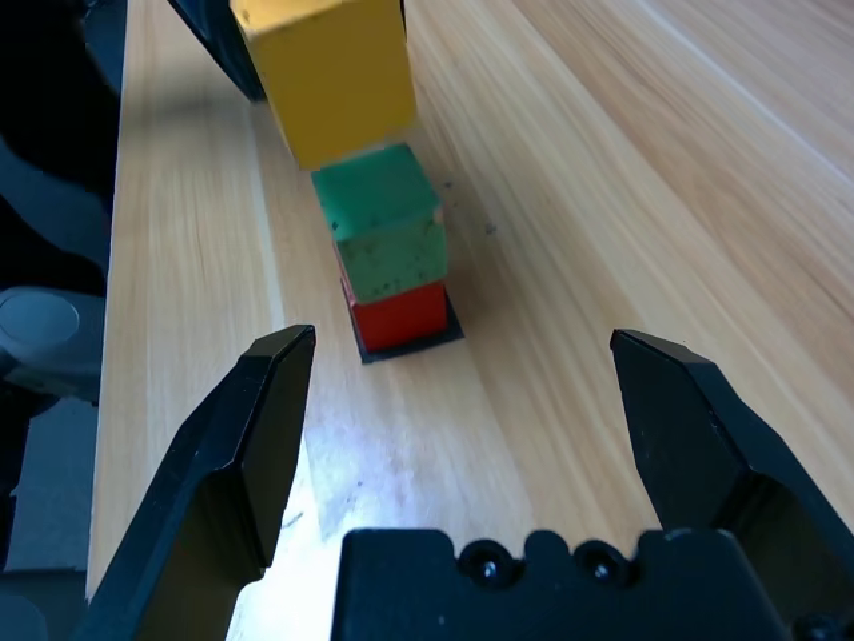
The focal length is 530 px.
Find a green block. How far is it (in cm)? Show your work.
Pixel: (380, 203)
Endpoints: (334, 240), (440, 203)
Size in pixels = sqrt((440 - 334)^2 + (240 - 203)^2) = 112 px
Physical size ≈ 4.0 cm
Distance from the camera = focal length * physical size / size in pixels = 530 * 4.0 / 112 = 18.9 cm
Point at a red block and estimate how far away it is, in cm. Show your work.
Pixel: (414, 314)
Endpoints: (352, 315), (445, 297)
Size in pixels = sqrt((445 - 352)^2 + (315 - 297)^2) = 95 px
Physical size ≈ 4.1 cm
Distance from the camera = focal length * physical size / size in pixels = 530 * 4.1 / 95 = 22.9 cm
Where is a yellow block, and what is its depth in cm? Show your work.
Pixel: (330, 59)
Endpoints: (265, 88), (403, 32)
Size in pixels = sqrt((403 - 265)^2 + (88 - 32)^2) = 149 px
Physical size ≈ 3.9 cm
Distance from the camera = focal length * physical size / size in pixels = 530 * 3.9 / 149 = 13.9 cm
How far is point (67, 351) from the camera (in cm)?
41.3
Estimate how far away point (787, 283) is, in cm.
24.1
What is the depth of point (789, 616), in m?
0.07
